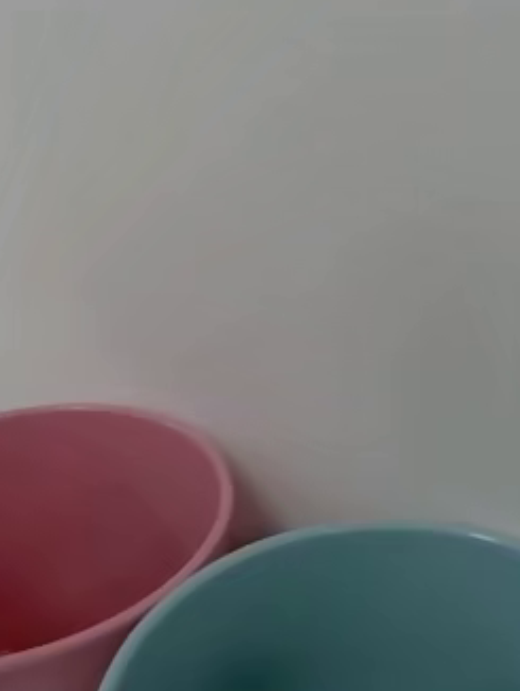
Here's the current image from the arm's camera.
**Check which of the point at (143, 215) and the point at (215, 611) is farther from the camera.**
point at (143, 215)

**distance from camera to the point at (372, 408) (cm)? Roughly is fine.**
31

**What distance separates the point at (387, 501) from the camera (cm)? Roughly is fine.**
33

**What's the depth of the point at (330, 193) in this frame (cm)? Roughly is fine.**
29

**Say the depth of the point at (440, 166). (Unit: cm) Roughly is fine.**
26

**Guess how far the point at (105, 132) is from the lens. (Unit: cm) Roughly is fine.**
35

